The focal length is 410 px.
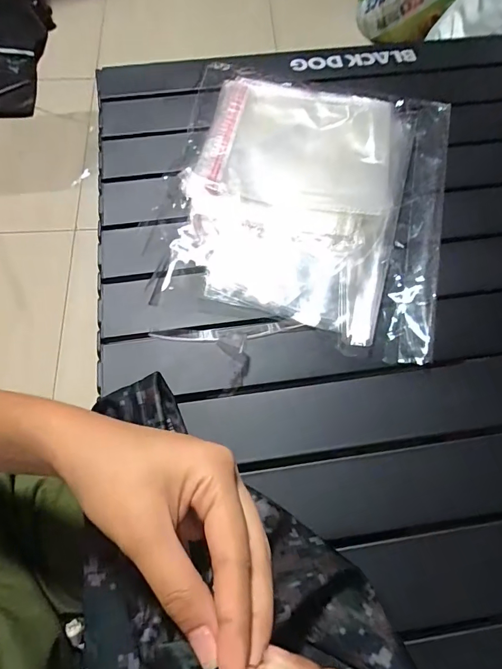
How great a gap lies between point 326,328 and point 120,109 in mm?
341

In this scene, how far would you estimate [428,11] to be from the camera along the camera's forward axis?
2.923 feet

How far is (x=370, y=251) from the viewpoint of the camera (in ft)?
1.22

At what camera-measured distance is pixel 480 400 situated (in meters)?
0.33

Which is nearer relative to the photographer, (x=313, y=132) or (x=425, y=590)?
(x=425, y=590)

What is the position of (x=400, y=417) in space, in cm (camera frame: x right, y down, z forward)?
(11.7, 6.5, 31.9)

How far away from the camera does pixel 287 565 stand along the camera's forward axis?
0.25m

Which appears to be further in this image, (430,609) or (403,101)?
(403,101)

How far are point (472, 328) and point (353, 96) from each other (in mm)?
274

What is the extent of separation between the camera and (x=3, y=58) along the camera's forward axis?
1120mm

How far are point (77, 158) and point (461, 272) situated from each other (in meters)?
1.00

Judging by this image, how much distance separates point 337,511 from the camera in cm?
29.1

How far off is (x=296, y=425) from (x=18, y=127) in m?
1.16

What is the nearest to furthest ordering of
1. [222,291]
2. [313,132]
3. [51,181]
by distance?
[222,291], [313,132], [51,181]

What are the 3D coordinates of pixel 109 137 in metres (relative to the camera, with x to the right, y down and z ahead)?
(-0.152, -0.211, 0.439)

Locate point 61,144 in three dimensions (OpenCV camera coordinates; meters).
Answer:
(-0.491, -0.492, 1.063)

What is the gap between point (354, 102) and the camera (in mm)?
437

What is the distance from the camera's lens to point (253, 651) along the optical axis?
15.7 centimetres

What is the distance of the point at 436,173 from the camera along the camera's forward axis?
1.332 ft

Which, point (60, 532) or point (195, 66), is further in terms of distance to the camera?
point (195, 66)

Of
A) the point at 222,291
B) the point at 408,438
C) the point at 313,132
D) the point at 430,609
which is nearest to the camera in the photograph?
the point at 430,609

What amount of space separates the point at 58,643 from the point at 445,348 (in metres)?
0.38

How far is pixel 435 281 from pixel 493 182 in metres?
0.14
